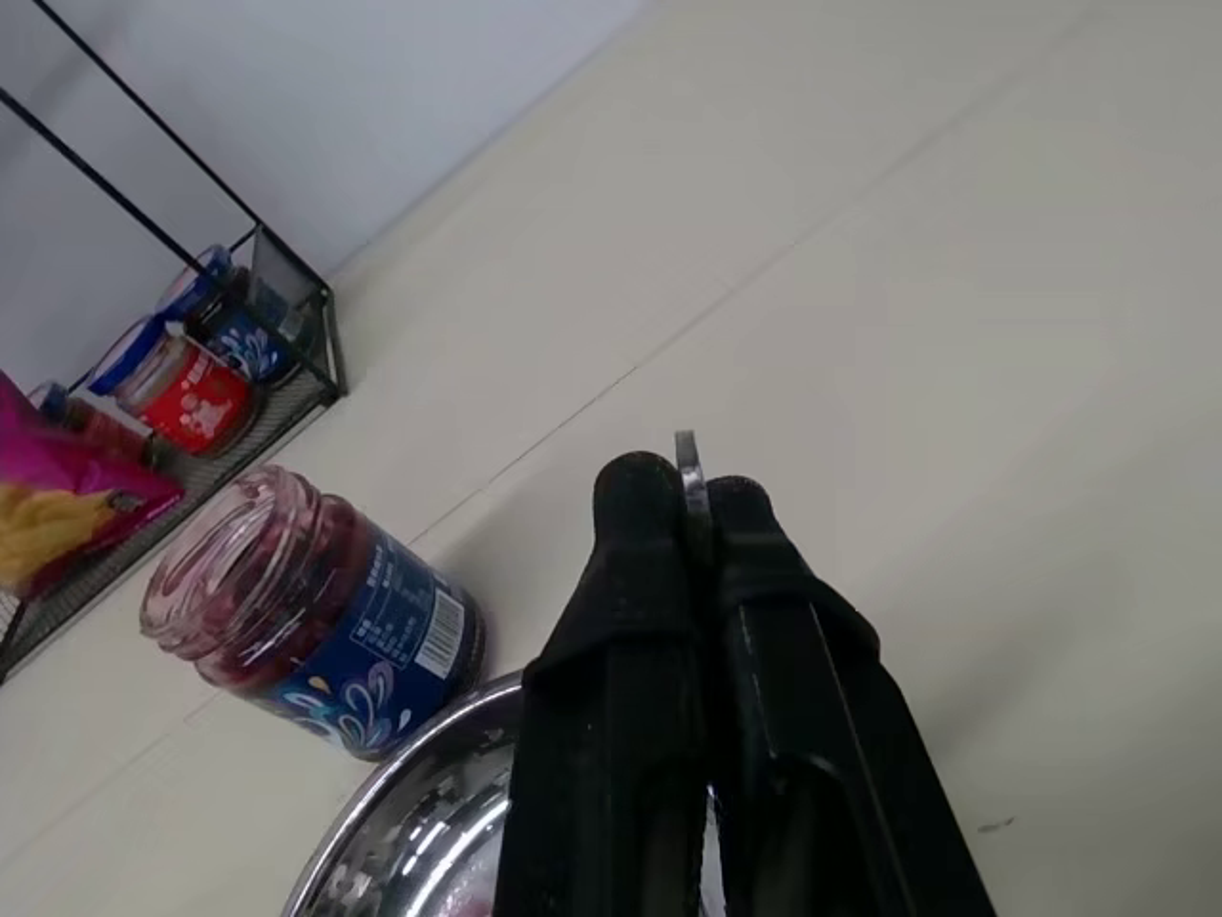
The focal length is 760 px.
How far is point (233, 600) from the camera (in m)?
0.186
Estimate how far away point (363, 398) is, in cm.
42.6
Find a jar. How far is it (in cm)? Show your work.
Pixel: (291, 600)
Edge pixels: (257, 704), (381, 530)
Size in pixels = sqrt((381 - 257)**2 + (704 - 530)**2) = 214 px
True size ~ 5.6 cm
Distance from the camera = focal length * true size / size in pixels = 760 * 5.6 / 214 = 19.9 cm
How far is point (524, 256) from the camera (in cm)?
42.7
